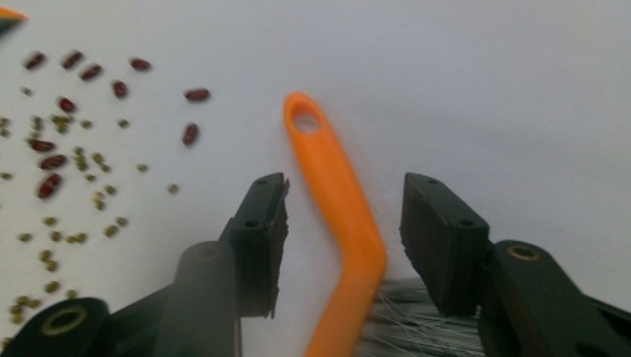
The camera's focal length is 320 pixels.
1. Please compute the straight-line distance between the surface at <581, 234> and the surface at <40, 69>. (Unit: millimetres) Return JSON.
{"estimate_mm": 362}
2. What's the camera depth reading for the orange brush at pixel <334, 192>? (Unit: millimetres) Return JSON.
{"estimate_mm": 158}
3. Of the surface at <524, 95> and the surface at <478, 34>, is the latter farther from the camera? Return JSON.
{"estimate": true}
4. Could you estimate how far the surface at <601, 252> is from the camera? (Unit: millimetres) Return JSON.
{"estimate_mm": 141}
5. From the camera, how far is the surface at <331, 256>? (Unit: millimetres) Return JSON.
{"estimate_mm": 151}
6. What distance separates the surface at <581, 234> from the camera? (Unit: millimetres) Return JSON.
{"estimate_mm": 146}
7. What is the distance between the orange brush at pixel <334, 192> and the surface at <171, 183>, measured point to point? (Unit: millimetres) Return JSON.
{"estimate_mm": 92}
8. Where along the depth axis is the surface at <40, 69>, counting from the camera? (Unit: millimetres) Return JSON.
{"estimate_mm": 245}
